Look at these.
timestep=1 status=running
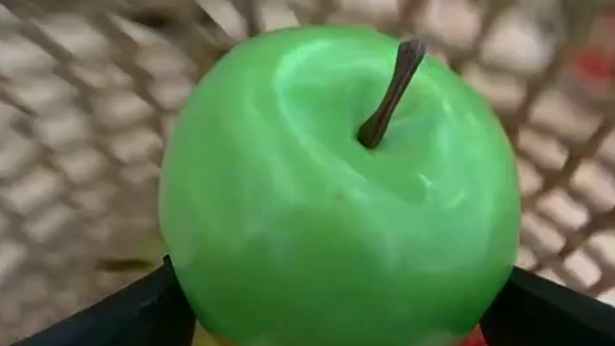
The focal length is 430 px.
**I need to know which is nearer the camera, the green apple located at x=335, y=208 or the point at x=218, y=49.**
green apple located at x=335, y=208

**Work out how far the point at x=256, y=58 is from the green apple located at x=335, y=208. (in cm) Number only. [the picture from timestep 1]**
3.2

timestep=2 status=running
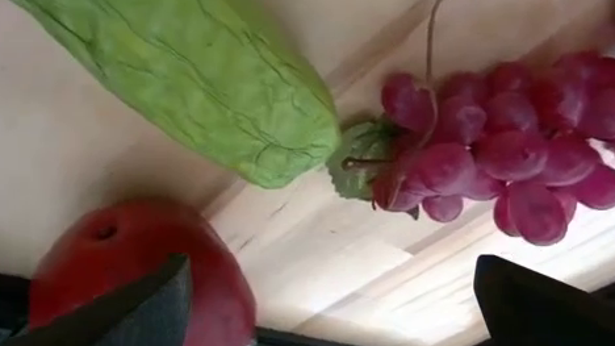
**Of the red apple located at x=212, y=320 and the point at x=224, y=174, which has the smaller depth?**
red apple located at x=212, y=320

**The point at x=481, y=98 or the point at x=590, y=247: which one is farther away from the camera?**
point at x=590, y=247

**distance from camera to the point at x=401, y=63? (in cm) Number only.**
15.6

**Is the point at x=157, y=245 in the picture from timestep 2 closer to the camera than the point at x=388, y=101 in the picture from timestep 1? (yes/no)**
No.

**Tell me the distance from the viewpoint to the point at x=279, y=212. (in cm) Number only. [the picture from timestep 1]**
6.9

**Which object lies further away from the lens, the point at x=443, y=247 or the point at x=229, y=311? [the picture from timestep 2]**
point at x=443, y=247

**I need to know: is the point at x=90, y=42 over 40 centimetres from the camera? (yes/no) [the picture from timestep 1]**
No.

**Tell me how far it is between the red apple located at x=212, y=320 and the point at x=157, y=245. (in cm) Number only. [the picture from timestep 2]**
3.2

